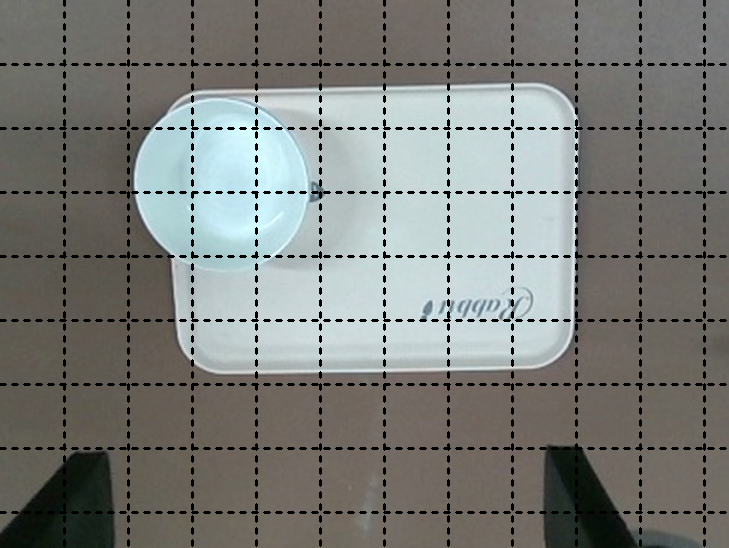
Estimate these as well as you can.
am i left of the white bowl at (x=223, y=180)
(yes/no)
no

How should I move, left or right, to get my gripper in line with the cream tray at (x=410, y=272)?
Right, I think.

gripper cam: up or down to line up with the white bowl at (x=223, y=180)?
It's up.

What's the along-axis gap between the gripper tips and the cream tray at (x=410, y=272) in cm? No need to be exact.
40 cm in the pointing direction.

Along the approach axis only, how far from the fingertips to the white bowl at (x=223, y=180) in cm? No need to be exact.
Around 38 cm to go.

